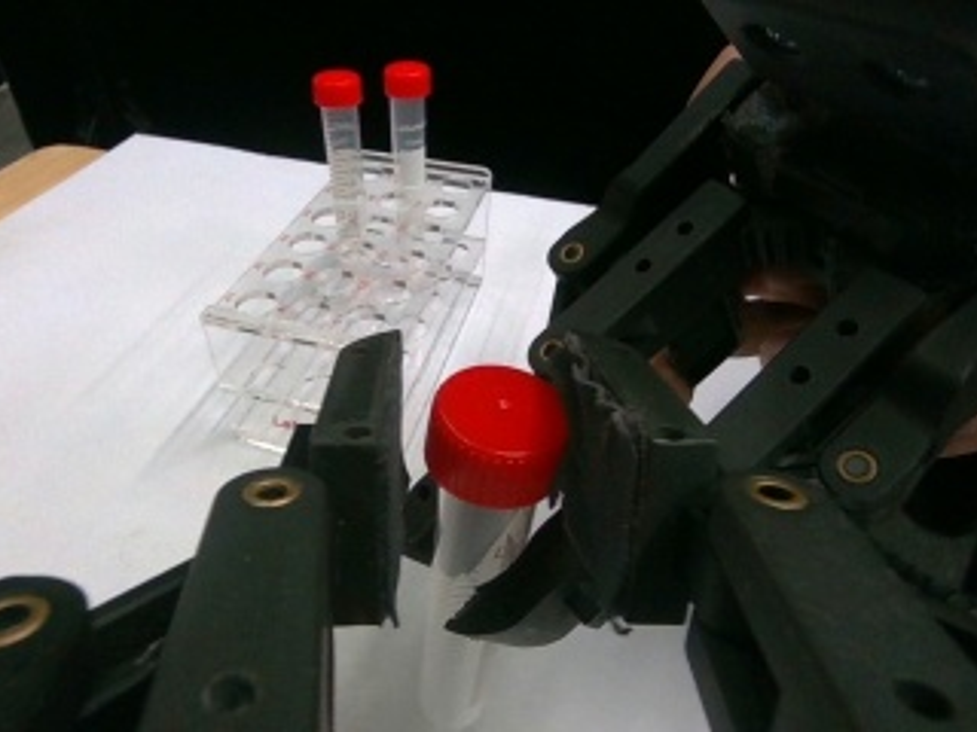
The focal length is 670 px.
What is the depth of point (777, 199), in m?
0.125
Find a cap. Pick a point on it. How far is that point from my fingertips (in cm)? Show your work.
Where the fingertips would meet: pixel (477, 411), depth ≈ 11.4 cm
Cap: pixel (496, 434), depth ≈ 8.9 cm
Forward = object depth − fingertip depth = 8.9 − 11.4 = -2.5 cm
Right of the fingertips ≈ 0.0 cm
Down from the fingertips ≈ 0.1 cm
Total distance = √(forward² + right² + down²) = √((-2.5)² + 0.0² + 0.1²) = 2.5 cm
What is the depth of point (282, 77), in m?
1.058
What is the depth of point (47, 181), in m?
0.530
